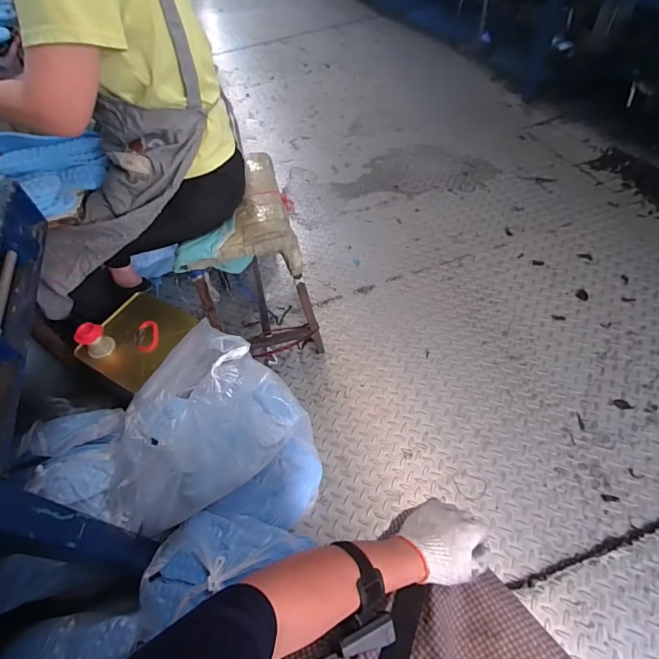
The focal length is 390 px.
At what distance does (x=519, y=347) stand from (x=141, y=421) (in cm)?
110.7

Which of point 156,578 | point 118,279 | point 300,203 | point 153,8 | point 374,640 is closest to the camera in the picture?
point 374,640

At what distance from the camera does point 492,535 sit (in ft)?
3.154

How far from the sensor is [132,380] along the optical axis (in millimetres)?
867

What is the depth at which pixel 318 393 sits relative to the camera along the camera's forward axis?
1.199 metres

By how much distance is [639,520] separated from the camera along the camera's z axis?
3.144ft

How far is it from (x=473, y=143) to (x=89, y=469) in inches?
86.12

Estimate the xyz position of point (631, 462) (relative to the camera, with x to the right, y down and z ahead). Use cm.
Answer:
(77.2, 34.1, 103.9)

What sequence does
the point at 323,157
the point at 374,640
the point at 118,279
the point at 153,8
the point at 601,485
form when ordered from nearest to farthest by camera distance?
the point at 374,640, the point at 153,8, the point at 601,485, the point at 118,279, the point at 323,157

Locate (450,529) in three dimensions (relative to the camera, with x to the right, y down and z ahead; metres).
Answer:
(0.155, 0.256, 0.508)

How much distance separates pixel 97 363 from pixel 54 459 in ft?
0.739

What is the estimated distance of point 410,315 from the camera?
1.355 meters

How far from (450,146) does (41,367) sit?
2.067 meters

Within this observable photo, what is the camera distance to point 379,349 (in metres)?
1.264

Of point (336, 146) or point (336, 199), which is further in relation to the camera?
point (336, 146)

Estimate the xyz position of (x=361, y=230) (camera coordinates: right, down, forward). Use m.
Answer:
(0.132, -0.418, 1.661)

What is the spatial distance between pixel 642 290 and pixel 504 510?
953 millimetres

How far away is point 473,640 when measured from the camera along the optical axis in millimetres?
487

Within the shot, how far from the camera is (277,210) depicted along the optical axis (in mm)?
941

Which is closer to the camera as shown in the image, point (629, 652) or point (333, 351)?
point (629, 652)

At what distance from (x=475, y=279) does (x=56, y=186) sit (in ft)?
4.192

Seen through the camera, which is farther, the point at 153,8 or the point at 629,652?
the point at 629,652

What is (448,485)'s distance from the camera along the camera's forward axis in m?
1.018
